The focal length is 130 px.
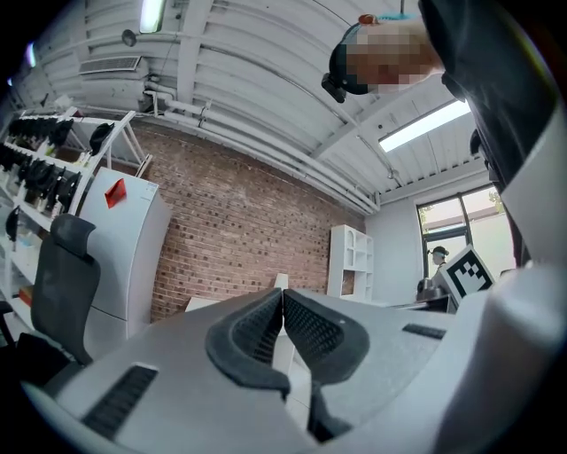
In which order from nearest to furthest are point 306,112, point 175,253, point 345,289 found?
point 175,253 < point 306,112 < point 345,289

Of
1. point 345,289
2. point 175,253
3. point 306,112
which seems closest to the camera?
point 175,253

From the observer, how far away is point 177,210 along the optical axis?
1144mm

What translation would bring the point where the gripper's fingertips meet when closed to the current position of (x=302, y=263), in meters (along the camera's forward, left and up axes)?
(1.675, -0.249, -0.472)

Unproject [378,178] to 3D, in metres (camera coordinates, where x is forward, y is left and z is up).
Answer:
(2.247, -1.883, 0.935)

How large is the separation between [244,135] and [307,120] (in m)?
0.84

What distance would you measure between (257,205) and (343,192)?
5.031ft

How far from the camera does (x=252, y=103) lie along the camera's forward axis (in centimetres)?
128.4

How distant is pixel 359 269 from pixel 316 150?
6.584 feet

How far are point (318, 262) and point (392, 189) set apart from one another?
2.38m

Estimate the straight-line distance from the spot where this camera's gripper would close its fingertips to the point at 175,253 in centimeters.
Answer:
143.5

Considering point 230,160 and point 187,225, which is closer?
point 187,225

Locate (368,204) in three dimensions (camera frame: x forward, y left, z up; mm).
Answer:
(2541, -1785, 452)

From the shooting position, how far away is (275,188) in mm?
1813

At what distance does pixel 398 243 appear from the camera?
2129mm

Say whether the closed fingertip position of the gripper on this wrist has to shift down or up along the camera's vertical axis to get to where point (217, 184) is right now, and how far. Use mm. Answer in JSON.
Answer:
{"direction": "up", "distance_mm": 523}

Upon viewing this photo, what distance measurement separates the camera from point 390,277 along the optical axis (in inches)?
81.28

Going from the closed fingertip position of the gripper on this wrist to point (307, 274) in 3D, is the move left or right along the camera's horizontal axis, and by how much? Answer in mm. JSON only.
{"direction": "right", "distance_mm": 330}

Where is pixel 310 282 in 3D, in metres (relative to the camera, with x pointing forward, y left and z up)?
(1.792, -0.378, -0.807)

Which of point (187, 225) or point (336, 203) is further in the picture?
point (336, 203)

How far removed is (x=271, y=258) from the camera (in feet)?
5.16

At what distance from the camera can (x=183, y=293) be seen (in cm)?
102.4

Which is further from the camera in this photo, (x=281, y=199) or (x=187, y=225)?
(x=281, y=199)

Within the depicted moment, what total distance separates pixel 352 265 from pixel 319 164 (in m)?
1.55

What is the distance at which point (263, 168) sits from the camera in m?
1.79

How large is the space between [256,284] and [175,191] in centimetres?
134.2

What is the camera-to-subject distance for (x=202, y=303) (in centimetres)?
98.2
